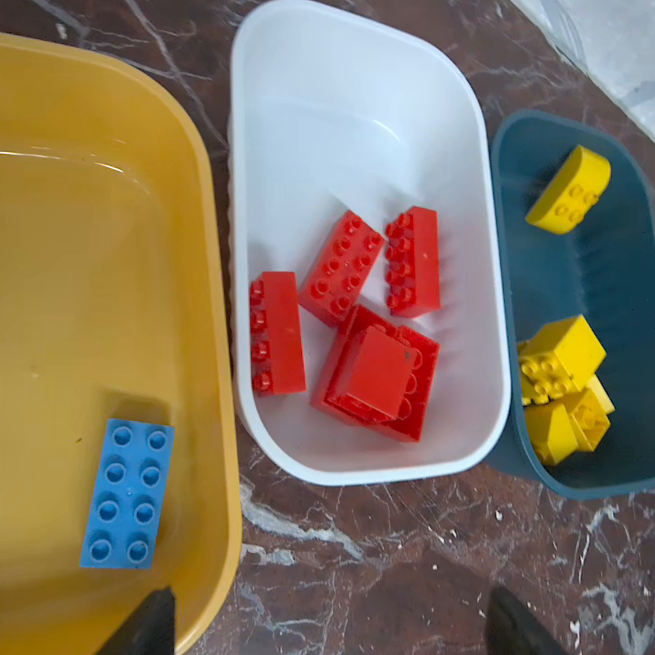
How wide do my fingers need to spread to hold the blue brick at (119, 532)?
The estimated width of the blue brick at (119, 532) is 3.1 centimeters.
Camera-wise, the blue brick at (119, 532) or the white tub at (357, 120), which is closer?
Of the two, the blue brick at (119, 532) and the white tub at (357, 120), the one nearest the camera is the blue brick.
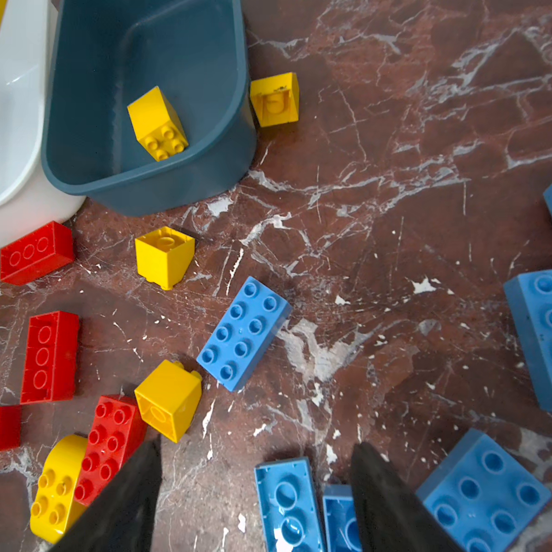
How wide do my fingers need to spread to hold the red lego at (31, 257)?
The estimated width of the red lego at (31, 257) is 3.8 centimeters.
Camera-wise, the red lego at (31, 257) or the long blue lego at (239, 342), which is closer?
Of the two, the red lego at (31, 257) and the long blue lego at (239, 342), the one nearest the camera is the long blue lego.
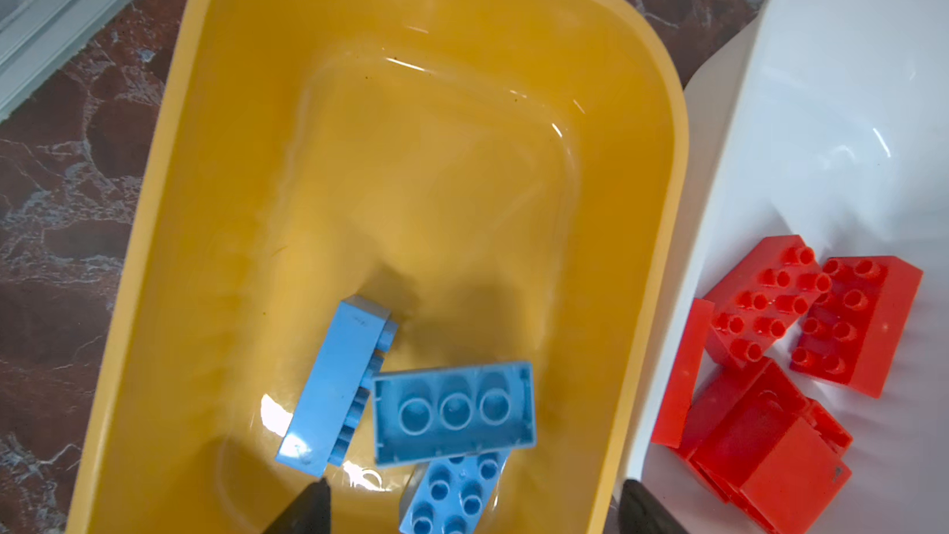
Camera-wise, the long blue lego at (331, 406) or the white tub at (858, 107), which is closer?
Of the two, the long blue lego at (331, 406) and the white tub at (858, 107), the one nearest the camera is the long blue lego.
